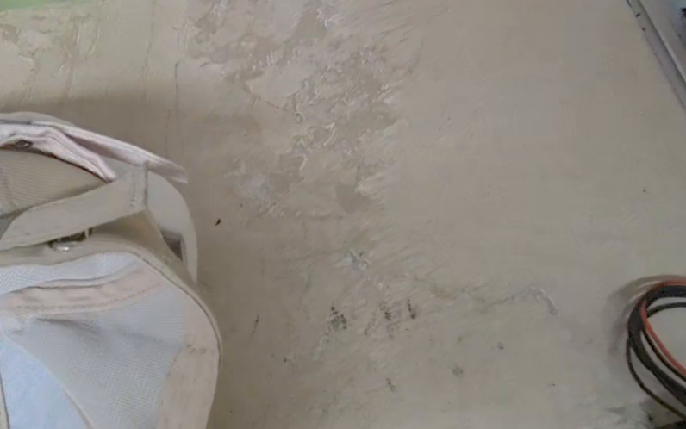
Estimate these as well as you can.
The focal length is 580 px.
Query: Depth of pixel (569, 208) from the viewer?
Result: About 321 mm from the camera.
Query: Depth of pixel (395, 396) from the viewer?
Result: About 259 mm from the camera.
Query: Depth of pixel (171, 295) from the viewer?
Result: About 183 mm from the camera.
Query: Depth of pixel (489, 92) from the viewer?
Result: About 356 mm from the camera.
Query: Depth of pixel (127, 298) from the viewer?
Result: About 193 mm from the camera.
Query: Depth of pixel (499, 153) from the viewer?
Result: About 335 mm from the camera.
